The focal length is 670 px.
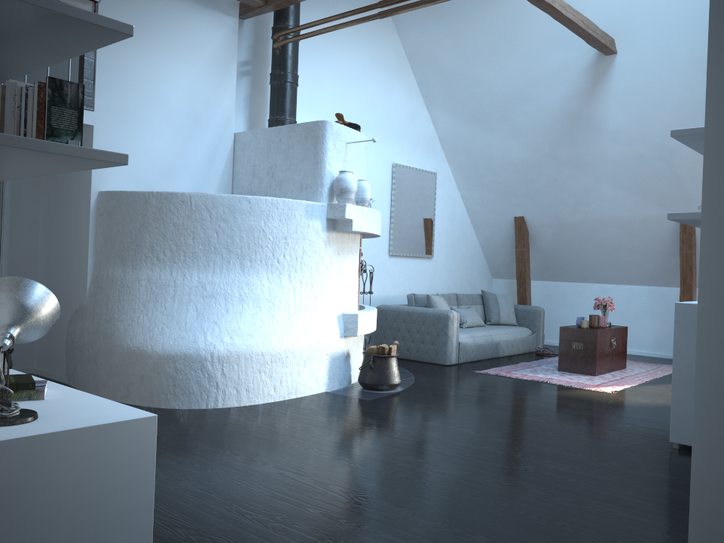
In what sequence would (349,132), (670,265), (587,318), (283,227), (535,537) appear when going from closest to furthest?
1. (535,537)
2. (283,227)
3. (349,132)
4. (670,265)
5. (587,318)

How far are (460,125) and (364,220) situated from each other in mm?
3706

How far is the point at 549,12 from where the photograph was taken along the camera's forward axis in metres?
6.16

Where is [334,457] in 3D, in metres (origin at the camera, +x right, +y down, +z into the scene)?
(-0.16, 1.04, 3.73)

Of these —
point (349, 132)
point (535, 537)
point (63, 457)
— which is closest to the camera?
point (63, 457)

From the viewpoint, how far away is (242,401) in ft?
16.2

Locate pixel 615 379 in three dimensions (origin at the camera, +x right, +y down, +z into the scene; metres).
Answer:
(2.61, 1.12, 6.88)

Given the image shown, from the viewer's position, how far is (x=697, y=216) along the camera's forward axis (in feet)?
11.3

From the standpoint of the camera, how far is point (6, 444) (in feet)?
6.65

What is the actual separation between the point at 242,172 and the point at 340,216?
1293 mm

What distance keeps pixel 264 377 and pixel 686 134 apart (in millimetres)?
3288

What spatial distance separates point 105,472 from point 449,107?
752 centimetres

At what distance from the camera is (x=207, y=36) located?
20.2ft

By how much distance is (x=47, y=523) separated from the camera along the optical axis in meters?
2.13

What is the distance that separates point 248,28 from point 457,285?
15.9 ft

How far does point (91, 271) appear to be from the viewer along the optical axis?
5400mm

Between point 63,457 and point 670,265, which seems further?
point 670,265

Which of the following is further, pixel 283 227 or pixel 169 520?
pixel 283 227

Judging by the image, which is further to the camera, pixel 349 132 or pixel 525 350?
pixel 525 350

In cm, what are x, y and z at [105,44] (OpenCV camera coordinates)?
(-92, -81, 238)

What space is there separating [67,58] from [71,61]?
136 inches

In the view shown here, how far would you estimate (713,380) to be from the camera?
7.28ft

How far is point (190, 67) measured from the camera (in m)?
6.04
